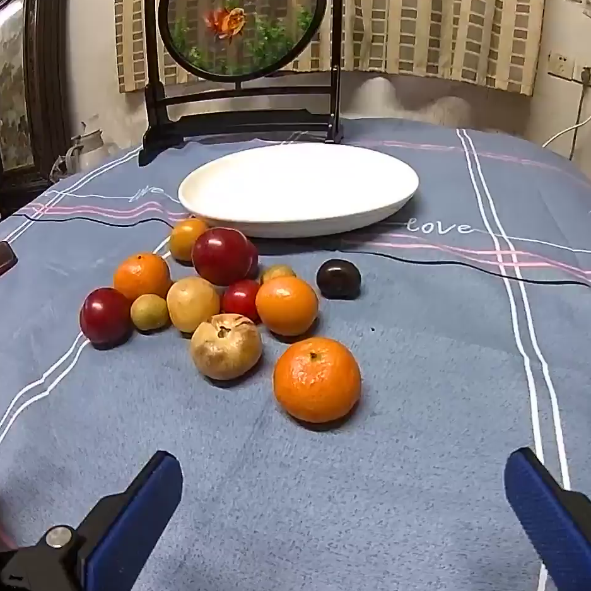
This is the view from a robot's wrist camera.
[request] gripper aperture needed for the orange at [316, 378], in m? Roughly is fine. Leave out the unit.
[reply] 0.04
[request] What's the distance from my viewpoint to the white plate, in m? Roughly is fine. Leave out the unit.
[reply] 0.42
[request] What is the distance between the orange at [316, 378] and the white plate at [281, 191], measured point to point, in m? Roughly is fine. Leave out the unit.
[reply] 0.31
